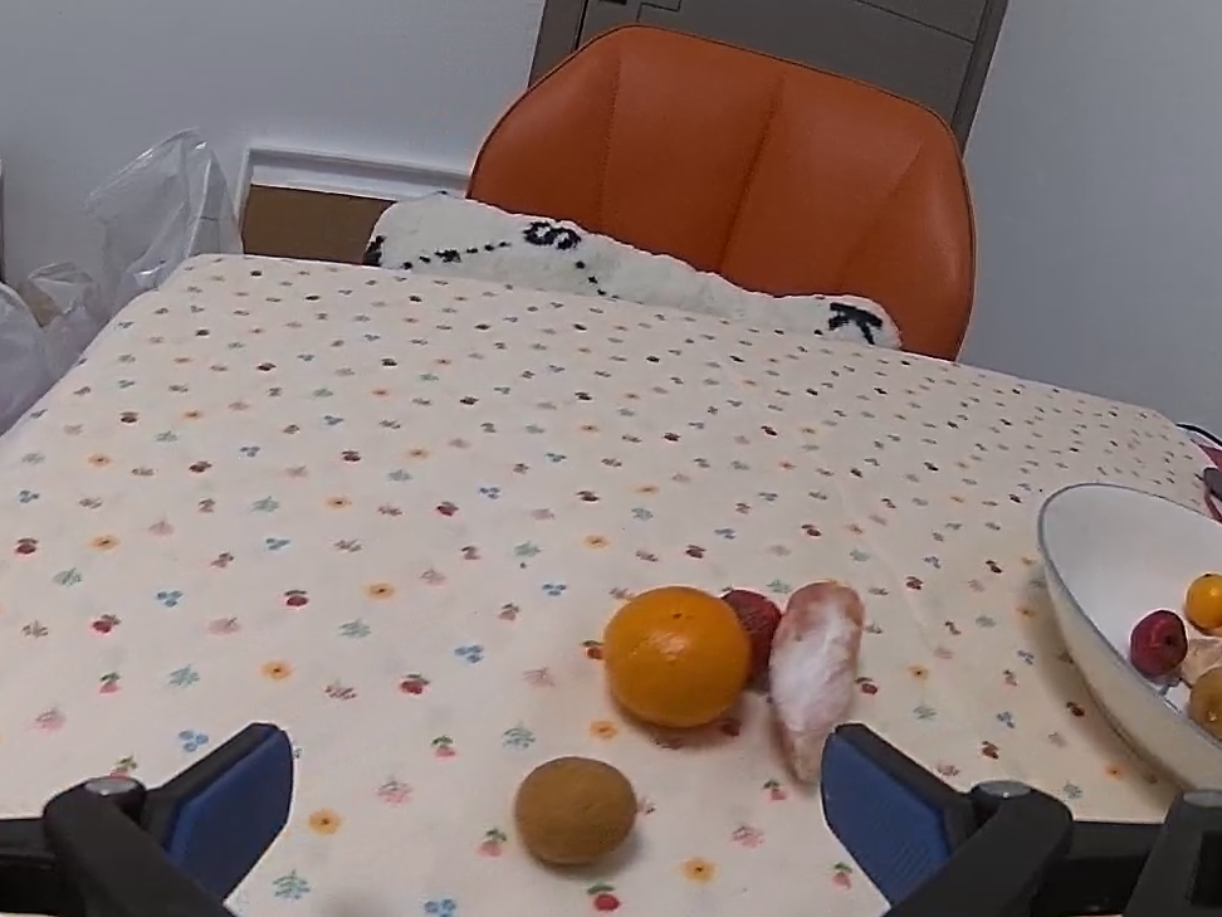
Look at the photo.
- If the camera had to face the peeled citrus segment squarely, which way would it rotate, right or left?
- right
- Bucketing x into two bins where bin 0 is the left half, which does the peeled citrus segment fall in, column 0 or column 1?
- column 1
